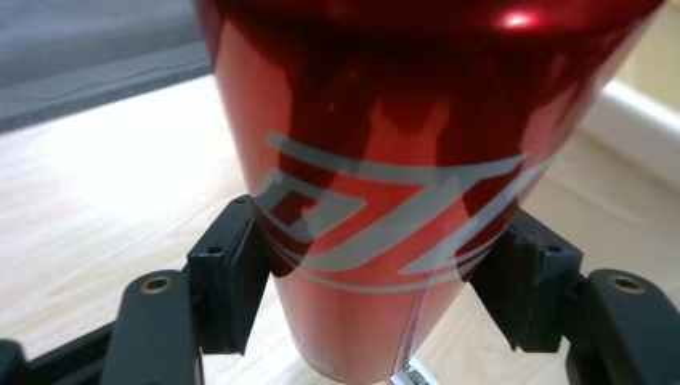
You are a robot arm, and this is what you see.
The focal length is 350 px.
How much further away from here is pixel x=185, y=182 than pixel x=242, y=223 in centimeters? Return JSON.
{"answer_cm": 18.3}
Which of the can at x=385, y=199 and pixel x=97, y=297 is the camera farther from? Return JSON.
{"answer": "pixel x=97, y=297"}
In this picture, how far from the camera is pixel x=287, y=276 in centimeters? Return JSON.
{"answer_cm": 7.8}
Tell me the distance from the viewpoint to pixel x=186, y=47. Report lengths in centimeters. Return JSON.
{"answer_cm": 161.4}
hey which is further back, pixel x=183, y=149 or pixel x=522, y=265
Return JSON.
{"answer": "pixel x=183, y=149"}
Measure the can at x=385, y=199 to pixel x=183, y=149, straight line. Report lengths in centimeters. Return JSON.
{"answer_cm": 27.8}
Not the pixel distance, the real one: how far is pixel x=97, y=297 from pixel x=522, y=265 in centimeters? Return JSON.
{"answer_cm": 23.2}
